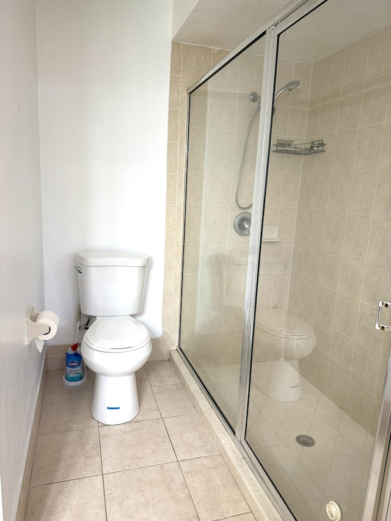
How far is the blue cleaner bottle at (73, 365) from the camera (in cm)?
244.9
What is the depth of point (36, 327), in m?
1.544
